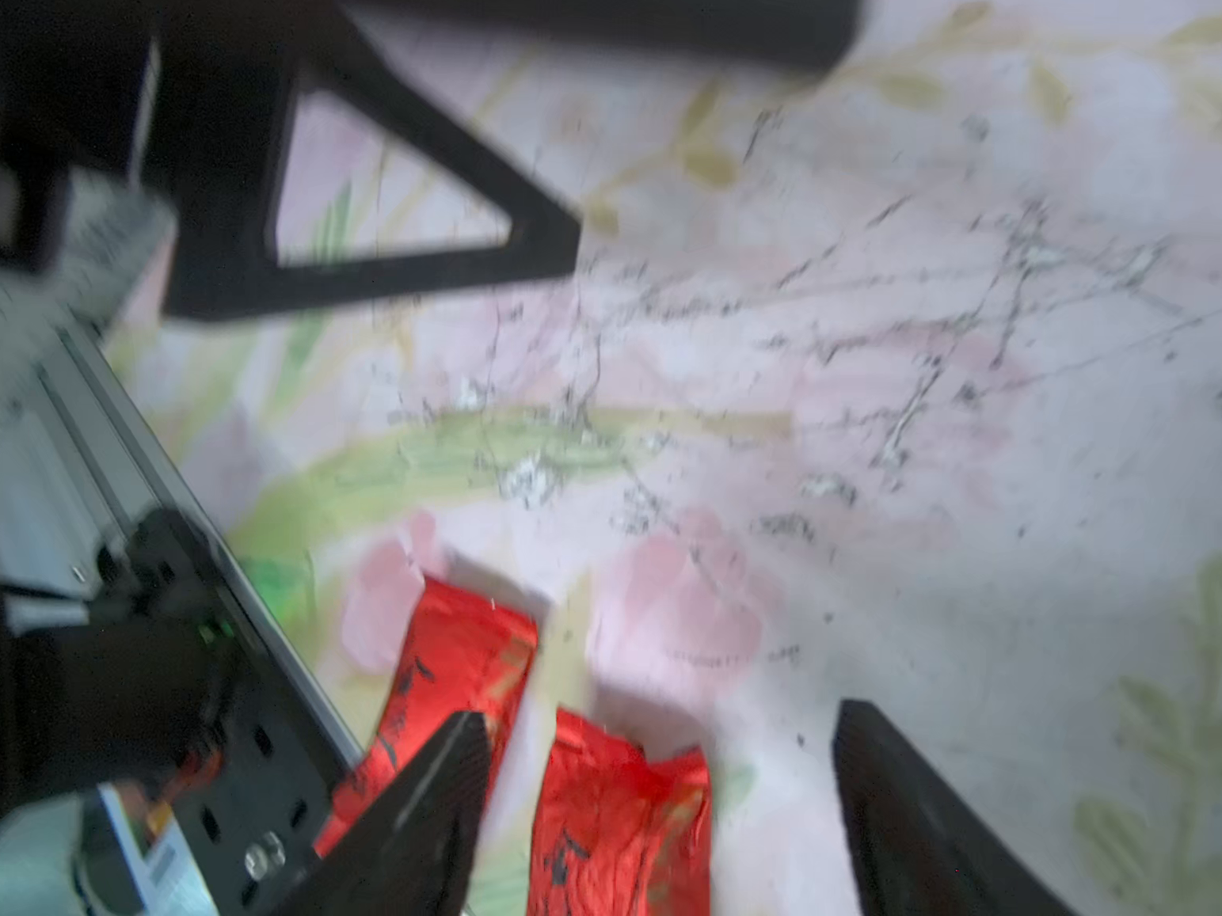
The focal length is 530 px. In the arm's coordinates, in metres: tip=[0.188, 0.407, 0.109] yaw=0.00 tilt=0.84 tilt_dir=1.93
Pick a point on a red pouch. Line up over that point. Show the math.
Red pouch: at (623, 811)
Spot straight below the gripper: (756, 681)
Gap right in the picture ≈ -0.036 m
Gap up in the picture ≈ -0.032 m
Picture right, in the arm's axes = (cos(yaw), sin(yaw)) = (cos(0.00), sin(0.00)) = (1.000, 0.000)
Picture up, in the arm's axes = (-sin(yaw), cos(yaw)) = (0.000, 1.000)
Move = gap right * picture right + gap up * picture up = -0.036 * (1.000, 0.000) + (-0.032) * (0.000, 1.000) = (-0.036, -0.032) m
New position = tip + move = (0.188, 0.407) + (-0.036, -0.032) = (0.152, 0.375) m
Length of the move = sqrt((-0.036)^2 + (-0.032)^2) = 0.048 m
Lined up before the move (within 0.02 m)? 0.048 >= 0.02, so no
